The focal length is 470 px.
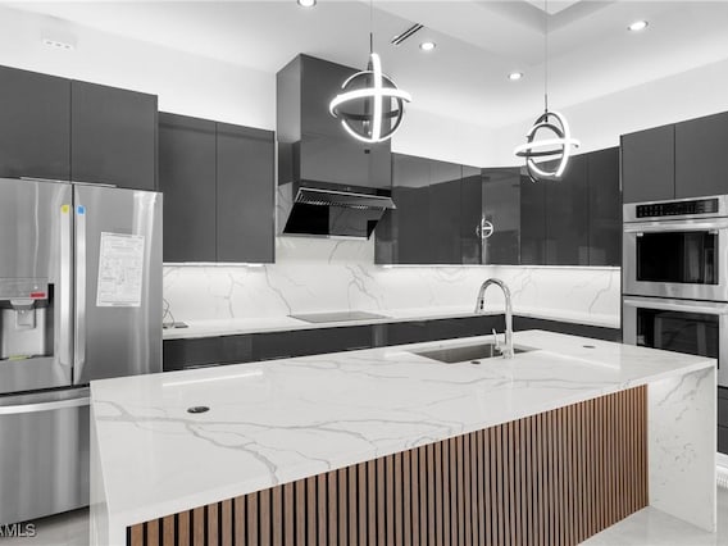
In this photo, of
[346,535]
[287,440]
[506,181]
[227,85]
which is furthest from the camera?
[506,181]

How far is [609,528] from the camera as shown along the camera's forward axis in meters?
2.32

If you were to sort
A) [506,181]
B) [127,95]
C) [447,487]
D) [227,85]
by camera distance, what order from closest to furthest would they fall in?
1. [447,487]
2. [127,95]
3. [227,85]
4. [506,181]

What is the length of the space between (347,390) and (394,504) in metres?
0.40

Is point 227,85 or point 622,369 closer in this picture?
point 622,369

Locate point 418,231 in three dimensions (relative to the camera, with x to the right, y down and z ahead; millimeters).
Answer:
(496, -381, 4296)

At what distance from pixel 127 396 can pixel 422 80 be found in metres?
3.44

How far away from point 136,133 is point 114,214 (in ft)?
1.78

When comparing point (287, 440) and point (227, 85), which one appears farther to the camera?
point (227, 85)

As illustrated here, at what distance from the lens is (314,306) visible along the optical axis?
4.07 m

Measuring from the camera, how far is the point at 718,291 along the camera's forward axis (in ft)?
9.91

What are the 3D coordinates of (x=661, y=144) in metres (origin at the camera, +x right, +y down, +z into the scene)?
(2.10, -0.91, 3.34)

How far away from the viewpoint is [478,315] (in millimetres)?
4406

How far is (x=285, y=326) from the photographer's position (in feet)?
10.9

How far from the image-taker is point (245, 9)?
2.86 meters

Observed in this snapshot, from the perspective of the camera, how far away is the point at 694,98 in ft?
12.5

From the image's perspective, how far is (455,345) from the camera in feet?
8.14

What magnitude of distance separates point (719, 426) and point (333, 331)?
2.60m

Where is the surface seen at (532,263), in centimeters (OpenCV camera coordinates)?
(162, -9, 454)

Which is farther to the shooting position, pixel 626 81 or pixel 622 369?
pixel 626 81

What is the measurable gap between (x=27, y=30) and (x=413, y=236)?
10.3 ft

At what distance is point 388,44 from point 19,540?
3.60 meters

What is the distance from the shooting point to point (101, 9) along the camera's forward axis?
2.89m
